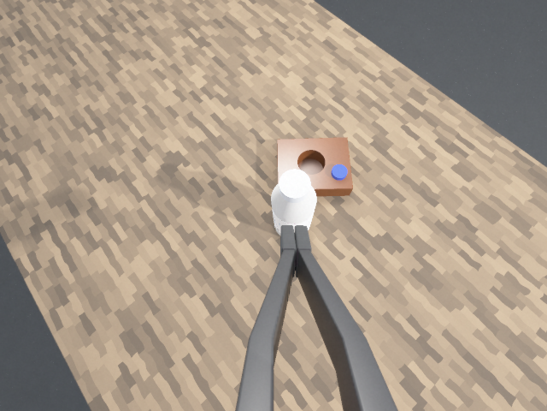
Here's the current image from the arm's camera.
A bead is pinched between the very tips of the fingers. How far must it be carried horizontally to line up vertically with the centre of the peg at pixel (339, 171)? Around 14.7 centimeters.
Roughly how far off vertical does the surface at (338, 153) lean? Around 90 degrees.
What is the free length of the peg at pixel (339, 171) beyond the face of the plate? Around 0.7 centimeters.
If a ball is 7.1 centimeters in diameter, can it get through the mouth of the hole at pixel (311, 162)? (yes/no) No.
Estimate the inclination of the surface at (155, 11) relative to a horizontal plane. Around 0 degrees.
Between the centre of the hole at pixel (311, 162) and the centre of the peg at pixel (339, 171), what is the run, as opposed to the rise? Around 4.0 centimeters.
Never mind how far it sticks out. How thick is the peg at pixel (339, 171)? Around 2.1 centimeters.
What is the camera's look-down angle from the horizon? Around 70 degrees.
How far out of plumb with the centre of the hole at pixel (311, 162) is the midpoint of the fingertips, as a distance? Around 15.2 centimeters.
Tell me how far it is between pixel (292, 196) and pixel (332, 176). Around 13.5 centimeters.
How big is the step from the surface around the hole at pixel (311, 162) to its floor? Around 2.4 centimeters.
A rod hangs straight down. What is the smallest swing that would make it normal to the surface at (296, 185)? Around 0 degrees.
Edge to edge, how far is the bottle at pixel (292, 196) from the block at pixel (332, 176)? Around 1.3 centimeters.
